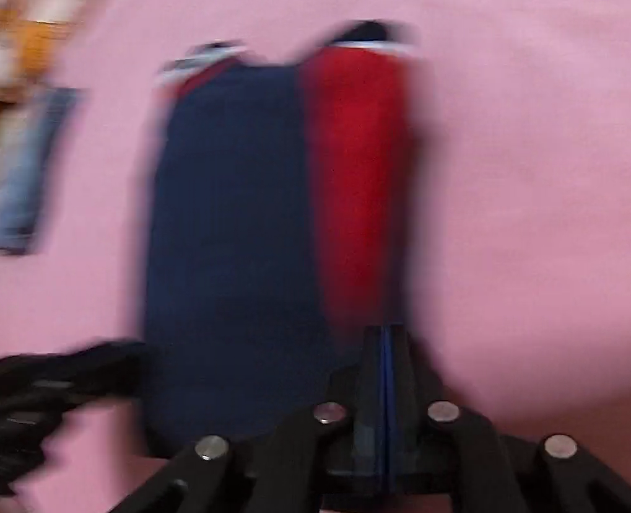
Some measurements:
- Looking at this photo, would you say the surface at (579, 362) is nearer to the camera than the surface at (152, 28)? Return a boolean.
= True
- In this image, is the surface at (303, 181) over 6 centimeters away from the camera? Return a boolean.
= True
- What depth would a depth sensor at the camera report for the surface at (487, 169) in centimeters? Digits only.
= 11.5
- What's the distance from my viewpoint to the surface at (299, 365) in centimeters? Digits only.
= 12.2
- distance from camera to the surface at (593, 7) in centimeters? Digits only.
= 9.8
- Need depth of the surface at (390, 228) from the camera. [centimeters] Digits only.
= 11.5
